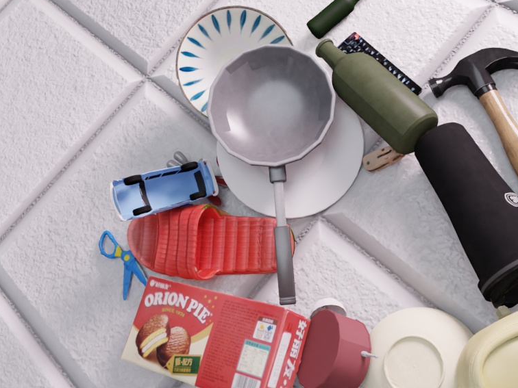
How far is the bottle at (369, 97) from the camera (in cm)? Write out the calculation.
Edges: (319, 43), (421, 137)
Real size across the line of sight ≈ 18.9 cm
Size in pixels = √((421 - 319)² + (137 - 43)²) = 139 px
Focal length ≈ 630 px
Distance = focal length × real size / size in pixels = 630 × 18.9 / 139 = 85.7 cm
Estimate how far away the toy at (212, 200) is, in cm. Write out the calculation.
Edges: (168, 160), (220, 206)
Real size across the line of sight ≈ 10.3 cm
Size in pixels = √((220 - 168)² + (206 - 160)²) = 69 px
Distance = focal length × real size / size in pixels = 630 × 10.3 / 69 = 94.0 cm
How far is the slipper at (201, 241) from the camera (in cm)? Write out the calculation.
Edges: (127, 244), (274, 236)
Real size across the line of sight ≈ 20.2 cm
Size in pixels = √((274 - 127)² + (244 - 236)²) = 147 px
Distance = focal length × real size / size in pixels = 630 × 20.2 / 147 = 86.6 cm
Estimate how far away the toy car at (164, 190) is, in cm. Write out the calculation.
Edges: (113, 203), (214, 176)
Real size across the line of sight ≈ 14.4 cm
Size in pixels = √((214 - 113)² + (203 - 176)²) = 105 px
Distance = focal length × real size / size in pixels = 630 × 14.4 / 105 = 86.4 cm
